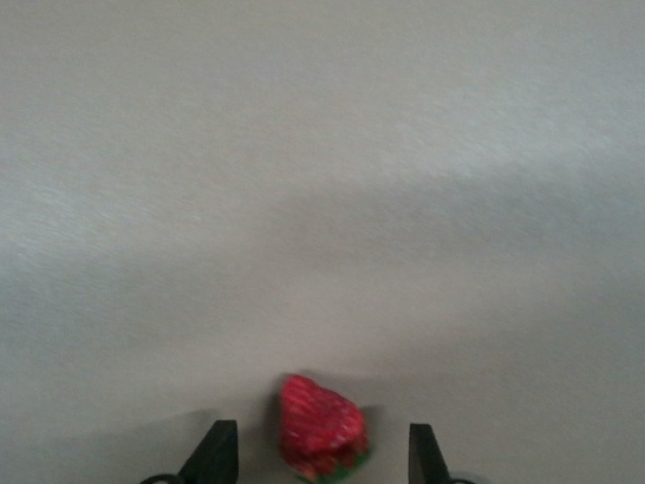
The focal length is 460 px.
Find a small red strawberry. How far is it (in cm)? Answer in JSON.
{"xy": [320, 430], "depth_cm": 15.4}
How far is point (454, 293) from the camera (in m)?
0.174
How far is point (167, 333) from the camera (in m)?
0.160
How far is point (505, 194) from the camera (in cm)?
17.1
